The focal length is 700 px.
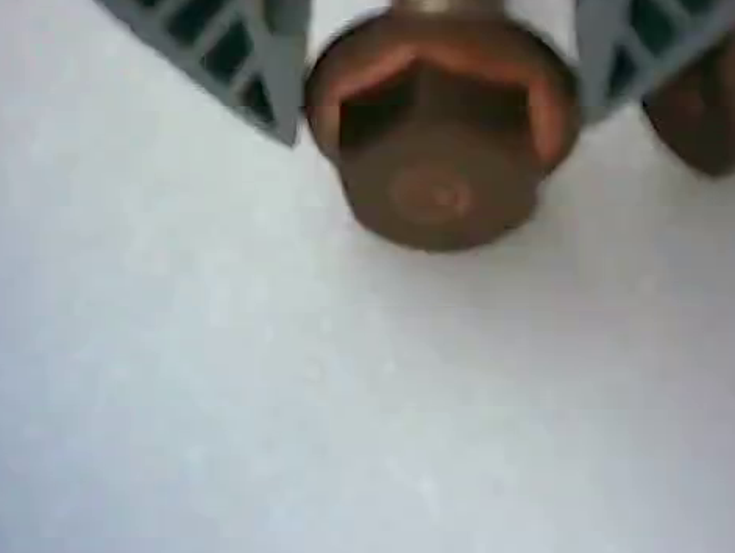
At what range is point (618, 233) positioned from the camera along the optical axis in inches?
5.79

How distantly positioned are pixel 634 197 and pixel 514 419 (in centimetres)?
6.6

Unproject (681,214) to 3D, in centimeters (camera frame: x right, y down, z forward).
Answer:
(6.3, -1.2, 14.6)

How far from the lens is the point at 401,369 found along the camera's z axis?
0.545 feet

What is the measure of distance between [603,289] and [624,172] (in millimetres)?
29

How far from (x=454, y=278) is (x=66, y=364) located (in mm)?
88

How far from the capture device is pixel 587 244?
0.486 ft

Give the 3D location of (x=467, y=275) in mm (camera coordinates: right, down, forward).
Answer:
(21, 0, 151)

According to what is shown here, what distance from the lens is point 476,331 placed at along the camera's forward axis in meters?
0.16

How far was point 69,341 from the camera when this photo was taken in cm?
15.2

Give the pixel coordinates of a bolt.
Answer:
(439, 133)

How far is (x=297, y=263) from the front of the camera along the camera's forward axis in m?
0.14

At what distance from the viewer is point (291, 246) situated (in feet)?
0.47

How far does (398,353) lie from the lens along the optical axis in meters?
0.16

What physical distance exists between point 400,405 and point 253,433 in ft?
0.12
